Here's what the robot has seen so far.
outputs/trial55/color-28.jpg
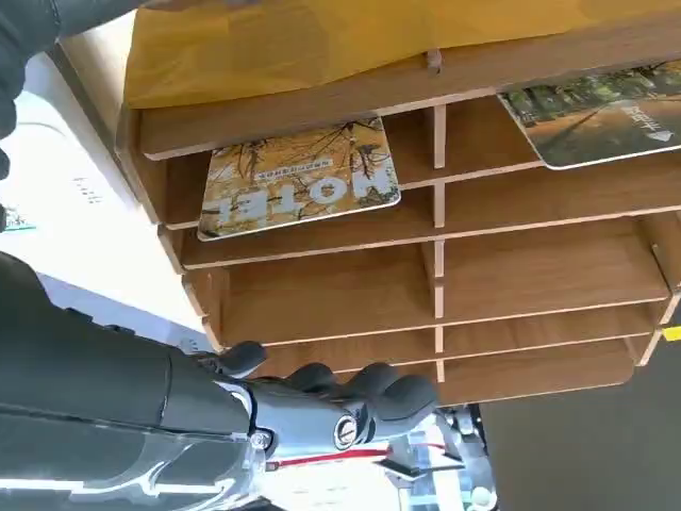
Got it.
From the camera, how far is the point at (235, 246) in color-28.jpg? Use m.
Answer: 0.178
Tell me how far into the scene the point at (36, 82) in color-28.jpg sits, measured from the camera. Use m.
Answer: 0.165
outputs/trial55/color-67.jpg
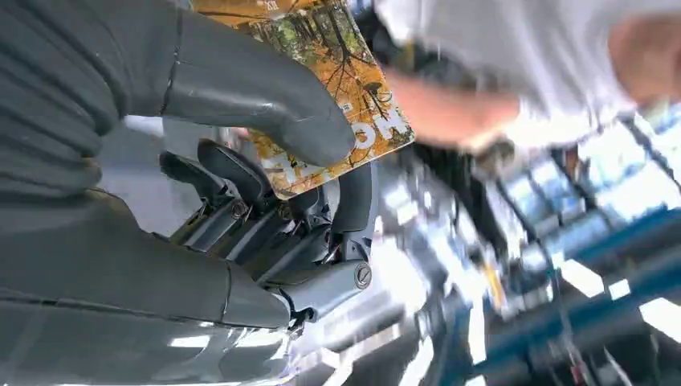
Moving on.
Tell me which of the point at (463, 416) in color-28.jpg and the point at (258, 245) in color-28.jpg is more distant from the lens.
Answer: point at (463, 416) in color-28.jpg
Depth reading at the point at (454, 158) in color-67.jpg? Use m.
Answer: 2.026
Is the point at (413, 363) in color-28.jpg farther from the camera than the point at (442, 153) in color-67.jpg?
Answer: No.
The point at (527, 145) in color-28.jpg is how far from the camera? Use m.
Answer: 0.156
